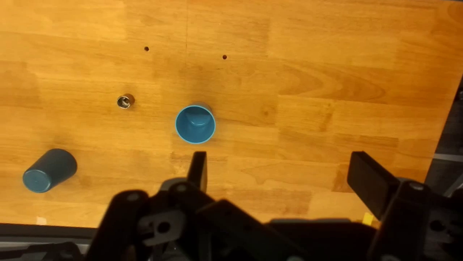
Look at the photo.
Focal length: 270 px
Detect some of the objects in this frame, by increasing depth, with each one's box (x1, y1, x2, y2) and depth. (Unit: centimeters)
1. metal socket: [117, 94, 135, 109], 53.5 cm
2. blue cup: [23, 149, 77, 193], 56.4 cm
3. blue cup: [175, 103, 216, 144], 57.2 cm

